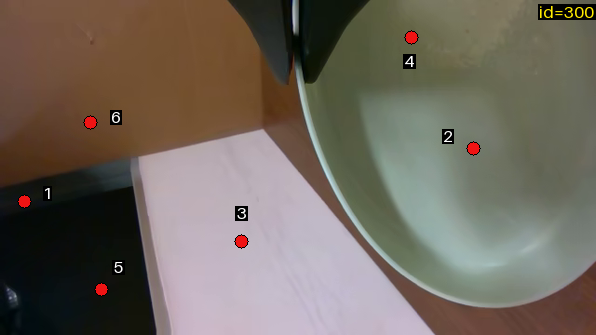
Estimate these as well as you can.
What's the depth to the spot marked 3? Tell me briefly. Looks like 565 mm.
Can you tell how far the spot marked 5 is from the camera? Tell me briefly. The camera is 529 mm from the spot marked 5.
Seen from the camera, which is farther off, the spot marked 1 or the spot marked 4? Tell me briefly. Farther: the spot marked 1
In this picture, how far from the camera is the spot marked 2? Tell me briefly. Its depth is about 137 mm.
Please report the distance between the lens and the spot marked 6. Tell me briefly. Roughly 626 mm from the viewpoint.
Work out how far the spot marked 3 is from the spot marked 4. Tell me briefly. That's roughly 500 mm.
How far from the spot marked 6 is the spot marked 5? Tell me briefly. About 338 mm.
